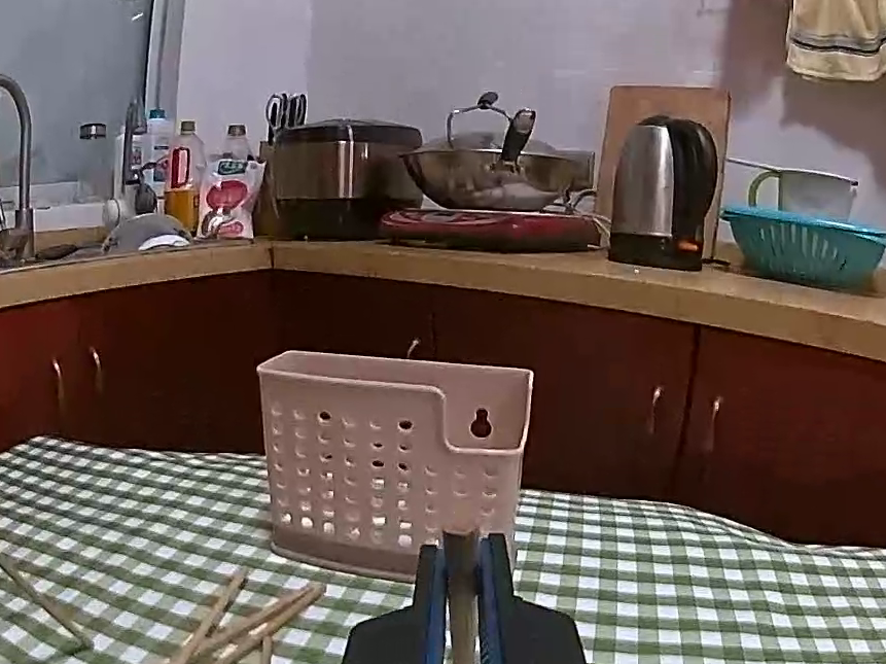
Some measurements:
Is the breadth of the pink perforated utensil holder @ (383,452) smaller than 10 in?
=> Yes.
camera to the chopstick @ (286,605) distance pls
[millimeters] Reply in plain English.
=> The distance from the camera to the chopstick @ (286,605) is 396 mm.
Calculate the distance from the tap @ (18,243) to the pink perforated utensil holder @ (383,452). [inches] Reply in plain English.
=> As the crow flies, the tap @ (18,243) to the pink perforated utensil holder @ (383,452) is 42.2 in.
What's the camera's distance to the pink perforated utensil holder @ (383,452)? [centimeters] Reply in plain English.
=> The pink perforated utensil holder @ (383,452) is at a depth of 41.5 cm.
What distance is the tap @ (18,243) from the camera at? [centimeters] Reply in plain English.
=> The range from the camera to the tap @ (18,243) is 100.0 cm.
